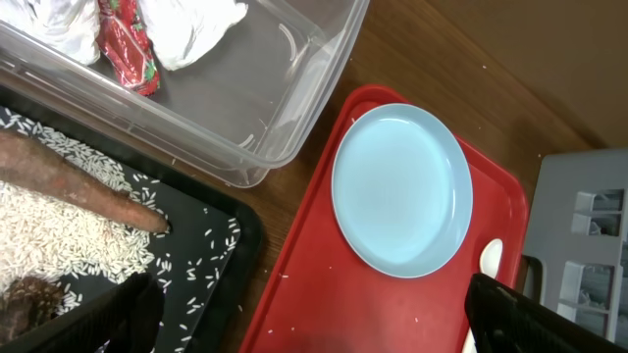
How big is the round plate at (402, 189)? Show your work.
Real span ~ 18.4 cm
Edges: (402, 104), (402, 277)
Span in the image = 277 - 104 = 173 px
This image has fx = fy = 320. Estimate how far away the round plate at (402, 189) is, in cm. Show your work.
Distance = focal length * real span / span in the image = 320 * 18.4 / 173 = 34.0 cm
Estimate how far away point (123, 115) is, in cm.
25.2
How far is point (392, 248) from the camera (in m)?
0.34
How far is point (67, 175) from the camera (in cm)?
21.4
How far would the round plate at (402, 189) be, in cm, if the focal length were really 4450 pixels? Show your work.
Distance = focal length * real span / span in the image = 4450 * 18.4 / 173 = 473.3 cm
